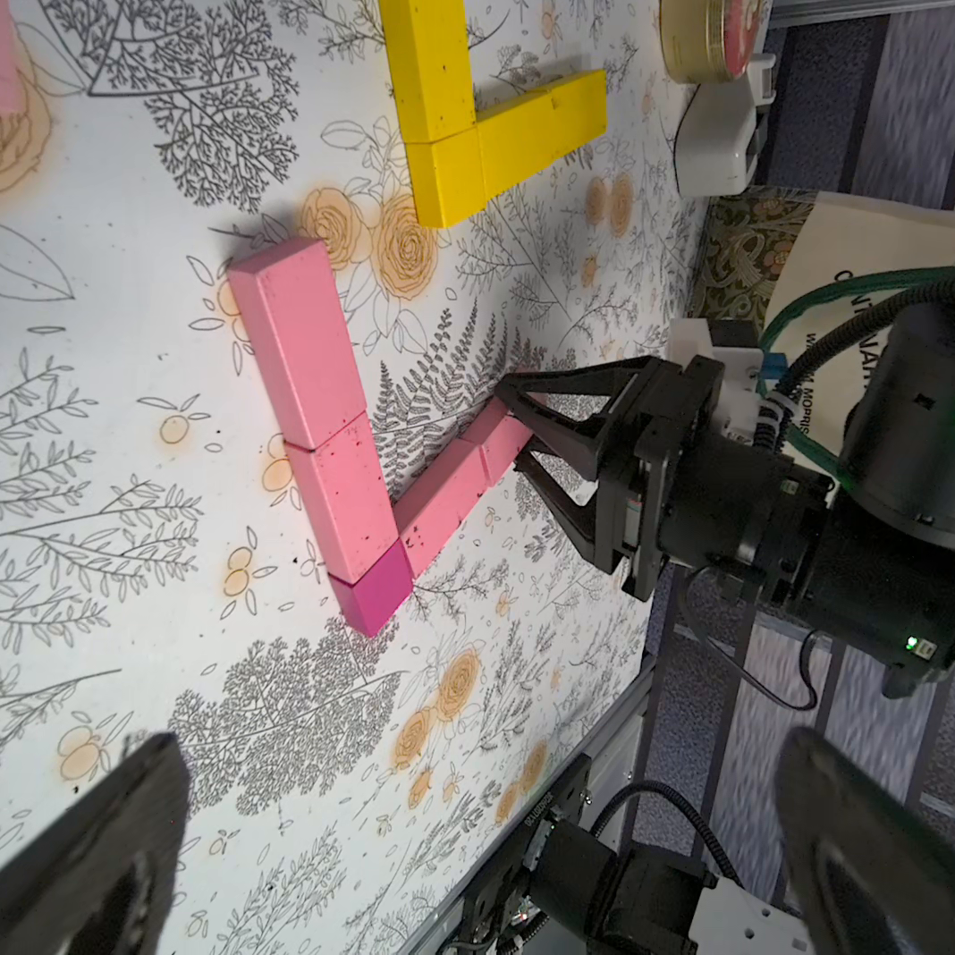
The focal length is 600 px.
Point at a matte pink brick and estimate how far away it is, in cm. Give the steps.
Pixel: (372, 599)
Edge pixels: (341, 611), (412, 573)
Span in pixels = √((412 - 341)² + (611 - 573)²) = 81 px
True span ≈ 3.3 cm
Depth = focal length × true span / span in pixels = 600 × 3.3 / 81 = 24.4 cm
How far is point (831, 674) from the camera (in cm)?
65.5
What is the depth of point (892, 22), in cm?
61.3
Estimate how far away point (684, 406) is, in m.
0.253
